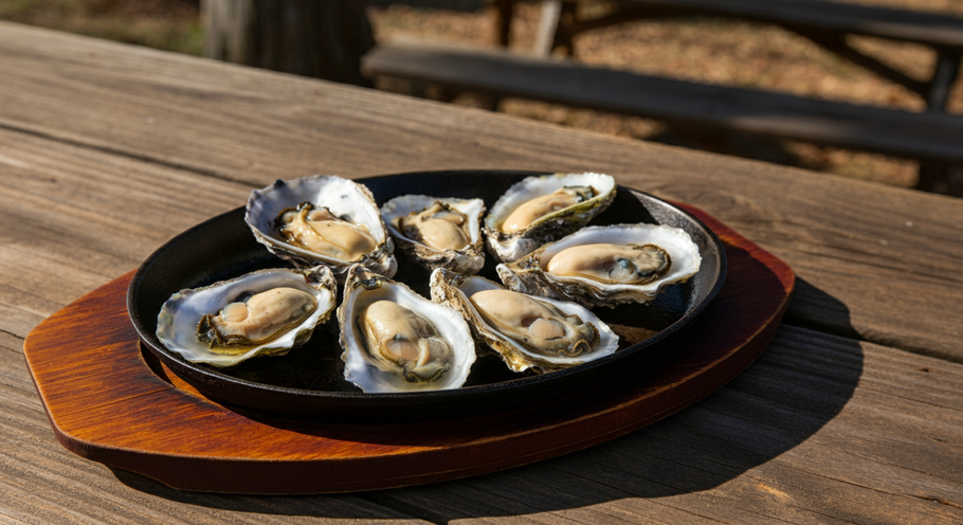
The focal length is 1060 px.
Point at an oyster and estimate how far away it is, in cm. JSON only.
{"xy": [605, 265], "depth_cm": 51.9}
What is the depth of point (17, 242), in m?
0.577
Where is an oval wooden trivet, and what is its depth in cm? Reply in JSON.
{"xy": [373, 453], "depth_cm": 40.7}
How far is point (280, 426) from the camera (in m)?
0.421
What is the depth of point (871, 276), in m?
0.579
